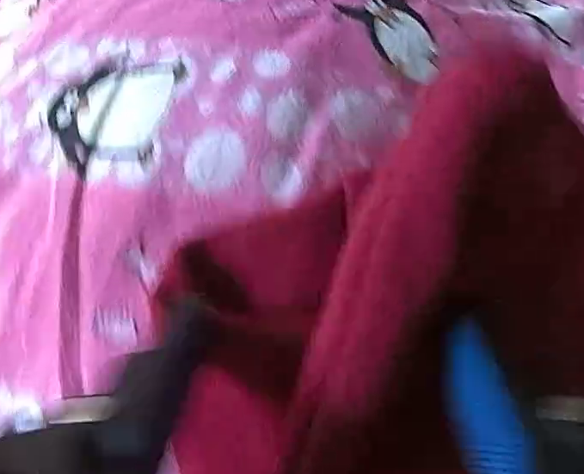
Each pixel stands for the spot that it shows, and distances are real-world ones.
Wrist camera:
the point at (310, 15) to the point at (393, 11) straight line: 4.1 cm
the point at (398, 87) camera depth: 20.8 cm
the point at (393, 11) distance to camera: 21.9 cm
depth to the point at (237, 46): 19.5 cm
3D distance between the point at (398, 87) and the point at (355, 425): 15.1 cm
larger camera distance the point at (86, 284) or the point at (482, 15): the point at (482, 15)
